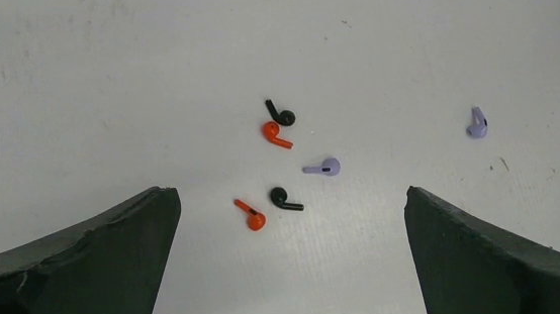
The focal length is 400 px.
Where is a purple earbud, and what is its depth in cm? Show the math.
Pixel: (476, 130)
Endpoints: (477, 107), (477, 137)
Size in pixels = 137 − 107 = 30 px
Actual size ≈ 3.2 cm
Depth = focal length × actual size / size in pixels = 400 × 3.2 / 30 = 42.7 cm
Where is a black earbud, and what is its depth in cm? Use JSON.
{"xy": [279, 194], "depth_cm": 35.0}
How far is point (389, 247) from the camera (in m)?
0.36
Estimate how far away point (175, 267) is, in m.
0.33
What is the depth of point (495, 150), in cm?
40.0
